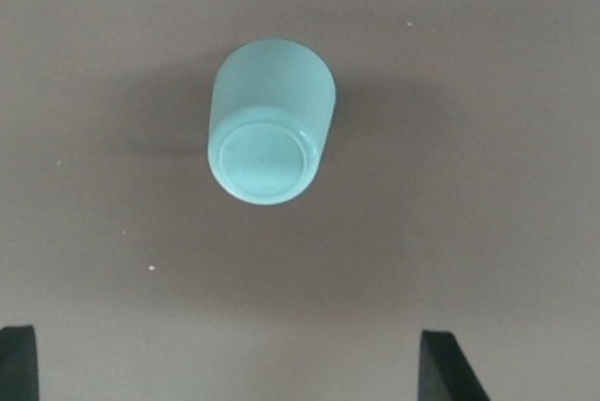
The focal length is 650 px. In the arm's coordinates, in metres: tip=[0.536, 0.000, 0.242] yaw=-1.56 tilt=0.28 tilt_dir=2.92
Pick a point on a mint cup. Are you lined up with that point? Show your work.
Mint cup: at (275, 89)
Going straight down, the gripper lands at: (275, 94)
Gap right in the picture ≈ 0.000 m
Gap up in the picture ≈ -0.002 m
Picture right, in the arm's axes = (cos(yaw), sin(yaw)) = (cos(-1.56), sin(-1.56)) = (0.011, -1.000)
Picture up, in the arm's axes = (-sin(yaw), cos(yaw)) = (1.000, 0.011)
Move = gap right * picture right + gap up * picture up = 0.000 * (0.011, -1.000) + (-0.002) * (1.000, 0.011) = (-0.002, 0.000) m
Goal = tip + move = (0.536, 0.000) + (-0.002, 0.000) = (0.534, 0.000) m
Distance to move = sqrt((-0.002)^2 + 0.000^2) = 0.002 m
Lined up (within 0.02 m)? 0.002 < 0.02, so yes
